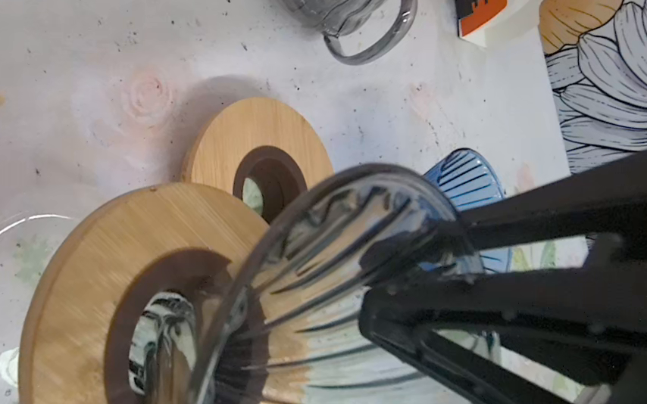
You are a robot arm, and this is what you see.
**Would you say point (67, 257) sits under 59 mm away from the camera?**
No

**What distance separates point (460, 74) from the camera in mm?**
559 mm

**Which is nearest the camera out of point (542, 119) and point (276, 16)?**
Point (276, 16)

